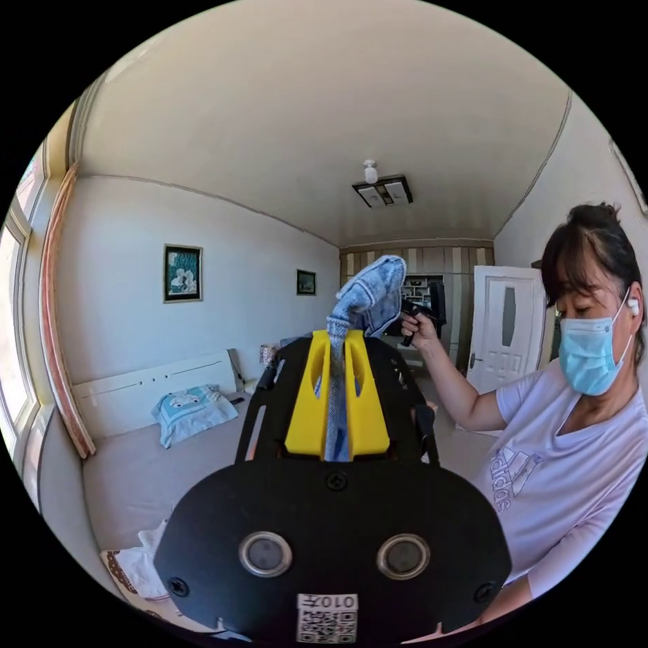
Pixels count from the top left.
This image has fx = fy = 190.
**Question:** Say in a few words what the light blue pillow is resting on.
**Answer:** On the bed

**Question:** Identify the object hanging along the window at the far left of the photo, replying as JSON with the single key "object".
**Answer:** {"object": "curtain"}

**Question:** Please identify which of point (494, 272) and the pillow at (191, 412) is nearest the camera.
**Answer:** The pillow at (191, 412)

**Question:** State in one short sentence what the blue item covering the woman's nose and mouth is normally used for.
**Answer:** It is a face mask, used to help stop germs or dust from being breathed in or out.

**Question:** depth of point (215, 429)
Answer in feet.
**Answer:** Approximately 5.7 ft

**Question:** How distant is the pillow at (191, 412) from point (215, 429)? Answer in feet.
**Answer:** Approximately 1.0 ft

